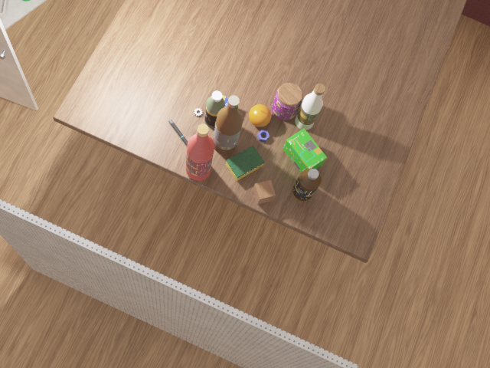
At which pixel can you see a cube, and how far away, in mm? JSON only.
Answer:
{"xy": [264, 192], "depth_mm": 1955}

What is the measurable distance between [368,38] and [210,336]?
1119 millimetres

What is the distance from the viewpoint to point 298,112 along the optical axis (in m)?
2.052

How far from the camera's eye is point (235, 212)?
2.715 metres

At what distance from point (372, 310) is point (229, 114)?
1.219m

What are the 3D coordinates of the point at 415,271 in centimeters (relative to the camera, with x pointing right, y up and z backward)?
(70.4, -35.9, -271.8)

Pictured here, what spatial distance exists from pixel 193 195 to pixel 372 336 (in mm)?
916

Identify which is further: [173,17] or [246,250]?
[246,250]

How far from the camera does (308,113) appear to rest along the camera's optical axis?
198.1 cm

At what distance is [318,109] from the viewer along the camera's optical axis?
195.9 centimetres

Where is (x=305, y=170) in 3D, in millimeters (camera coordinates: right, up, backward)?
(176, 39, -1921)

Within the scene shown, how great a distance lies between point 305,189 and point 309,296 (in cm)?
84.0

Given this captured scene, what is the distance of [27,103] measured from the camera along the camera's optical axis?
8.913 ft

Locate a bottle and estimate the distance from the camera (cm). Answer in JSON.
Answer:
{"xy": [213, 108], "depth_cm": 193.7}

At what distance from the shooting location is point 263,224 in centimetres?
271.2

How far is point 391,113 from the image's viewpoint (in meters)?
2.146

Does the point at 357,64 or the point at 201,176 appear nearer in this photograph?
the point at 201,176

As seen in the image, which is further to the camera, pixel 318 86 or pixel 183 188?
pixel 183 188

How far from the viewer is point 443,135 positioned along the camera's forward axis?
293.9 cm
